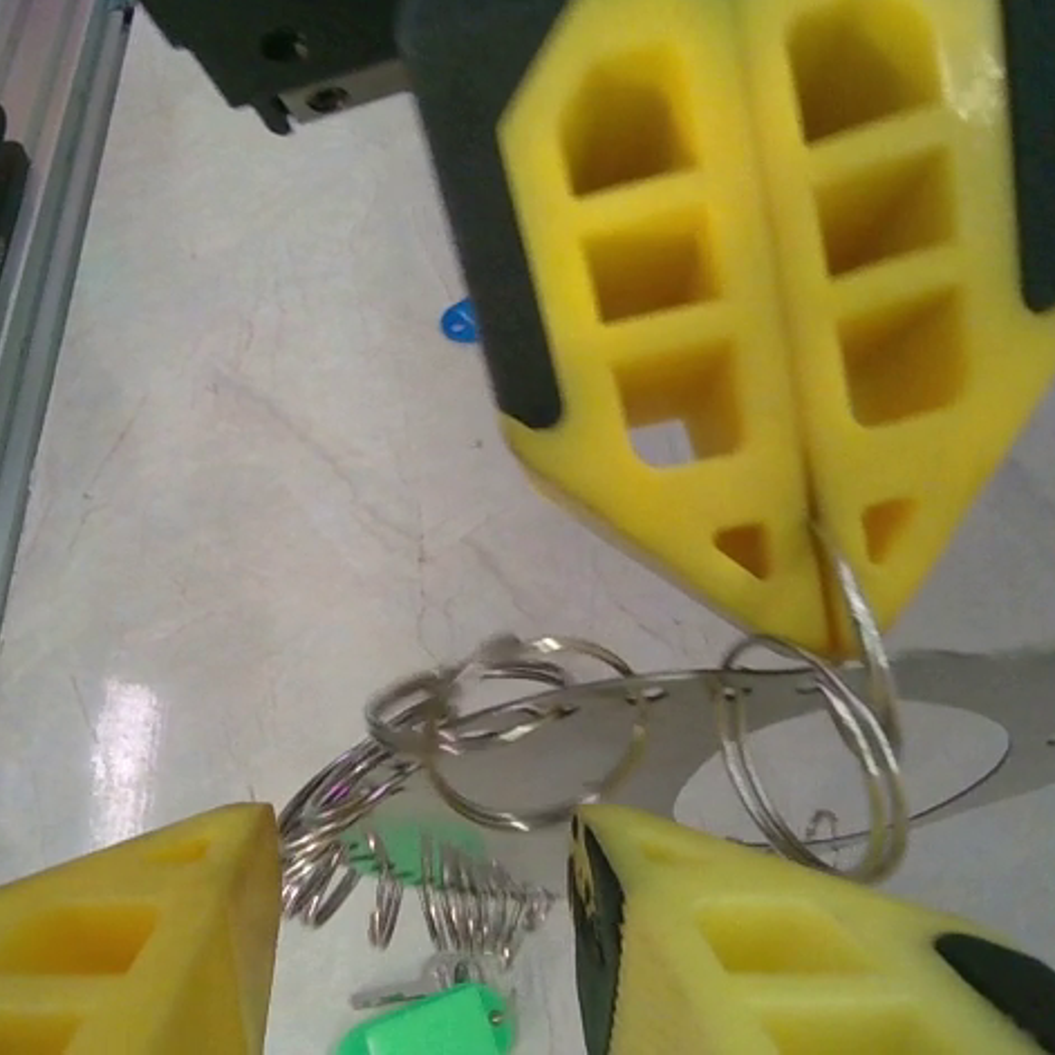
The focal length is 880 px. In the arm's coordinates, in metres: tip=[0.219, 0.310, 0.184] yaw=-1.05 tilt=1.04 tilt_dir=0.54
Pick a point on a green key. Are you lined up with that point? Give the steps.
Green key: at (462, 1020)
Spot straight below the gripper: (440, 1000)
Error right in the image ≈ 0.006 m
Error up in the image ≈ -0.005 m
Image right, in the arm's axes = (cos(yaw), sin(yaw)) = (cos(-1.05), sin(-1.05)) = (0.498, -0.867)
Image up, in the arm's axes = (-sin(yaw), cos(yaw)) = (0.867, 0.498)
Move = error right · image right + error up · image up = 0.006 · (0.498, -0.867) + (-0.005) · (0.867, 0.498) = (-0.001, -0.008) m
Target = tip + move = (0.219, 0.310) + (-0.001, -0.008) = (0.218, 0.302) m
Distance to move = √((-0.001)² + (-0.008)²) = 0.008 m
Lined up (within 0.02 m)? 0.008 < 0.02, so yes
